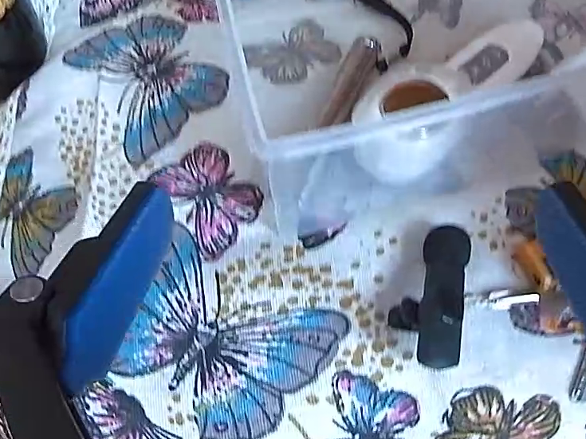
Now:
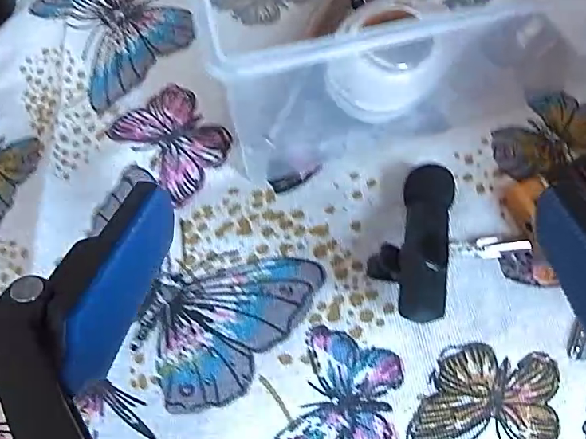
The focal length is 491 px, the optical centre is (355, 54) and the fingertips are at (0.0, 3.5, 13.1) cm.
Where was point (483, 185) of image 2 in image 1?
[496, 241]
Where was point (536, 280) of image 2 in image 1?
[543, 329]
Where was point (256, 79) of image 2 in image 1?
[289, 145]
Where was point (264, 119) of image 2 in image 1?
[295, 181]
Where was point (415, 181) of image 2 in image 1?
[434, 240]
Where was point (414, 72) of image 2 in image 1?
[434, 137]
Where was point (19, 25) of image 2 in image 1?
[52, 74]
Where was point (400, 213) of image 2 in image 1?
[420, 270]
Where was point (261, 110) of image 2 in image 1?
[292, 171]
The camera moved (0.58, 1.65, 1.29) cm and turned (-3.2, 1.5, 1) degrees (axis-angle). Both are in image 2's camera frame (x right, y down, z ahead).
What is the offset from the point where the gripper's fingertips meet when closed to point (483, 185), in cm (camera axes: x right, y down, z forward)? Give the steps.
In image 1: (496, 241)
Lens distortion: too large to triangulate
Depth by eye: about 18.9 cm
Right of the camera: about 5.2 cm
Down from the camera: about 5.3 cm
Offset = (right, down, depth) - fingertips = (5.2, 5.3, 18.9) - (0.0, 3.5, 13.1) = (5.2, 1.8, 5.8) cm
Would closing now pinch that exact spot? no
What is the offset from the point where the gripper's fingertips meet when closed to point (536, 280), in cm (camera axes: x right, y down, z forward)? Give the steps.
In image 1: (543, 329)
Lens distortion: too large to triangulate
Depth by eye: about 16.1 cm
Right of the camera: about 6.8 cm
Down from the camera: about 8.5 cm
Offset = (right, down, depth) - fingertips = (6.8, 8.5, 16.1) - (0.0, 3.5, 13.1) = (6.8, 5.0, 3.0) cm
Would closing now pinch that exact spot? no
